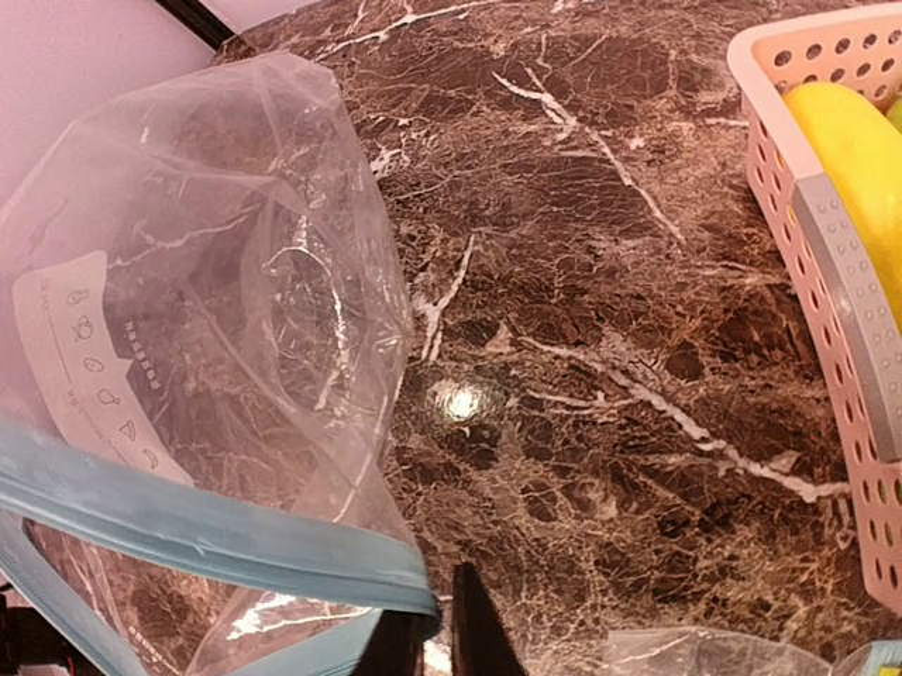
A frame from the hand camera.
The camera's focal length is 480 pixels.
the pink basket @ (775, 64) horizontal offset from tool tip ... Right: 124 mm.
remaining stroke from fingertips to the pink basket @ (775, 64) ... 98 mm.
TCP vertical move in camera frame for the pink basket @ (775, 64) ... Up.
